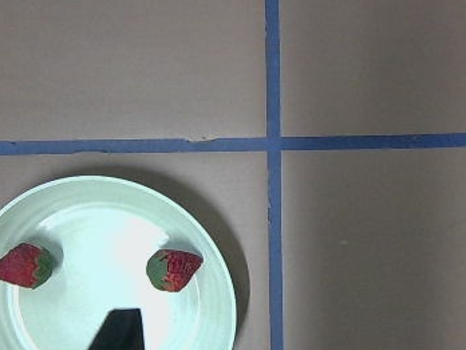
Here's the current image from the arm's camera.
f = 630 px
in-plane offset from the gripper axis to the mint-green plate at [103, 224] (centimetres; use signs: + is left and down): 15.0, 6.0
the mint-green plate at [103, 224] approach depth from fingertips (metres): 0.286
